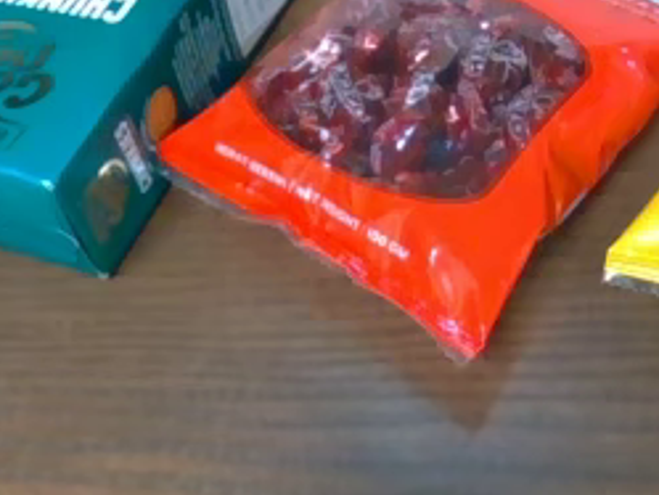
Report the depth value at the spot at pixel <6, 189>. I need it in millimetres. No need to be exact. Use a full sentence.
The depth of the spot at pixel <6, 189> is 223 mm.
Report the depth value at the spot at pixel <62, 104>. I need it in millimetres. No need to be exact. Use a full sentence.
By my estimate, the spot at pixel <62, 104> is 228 mm from the camera.
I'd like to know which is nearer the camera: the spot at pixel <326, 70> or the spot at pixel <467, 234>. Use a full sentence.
Weighing the spot at pixel <326, 70> against the spot at pixel <467, 234> for camera distance, the nearer is the spot at pixel <467, 234>.
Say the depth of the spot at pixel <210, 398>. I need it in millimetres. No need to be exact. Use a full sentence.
The camera depth at the spot at pixel <210, 398> is 219 mm.
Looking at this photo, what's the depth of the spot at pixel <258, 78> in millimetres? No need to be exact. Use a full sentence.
The depth of the spot at pixel <258, 78> is 247 mm.
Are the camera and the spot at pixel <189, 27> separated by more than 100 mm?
yep
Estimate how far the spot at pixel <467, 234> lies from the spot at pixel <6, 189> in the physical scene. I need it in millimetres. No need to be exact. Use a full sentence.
The spot at pixel <6, 189> and the spot at pixel <467, 234> are 117 mm apart.
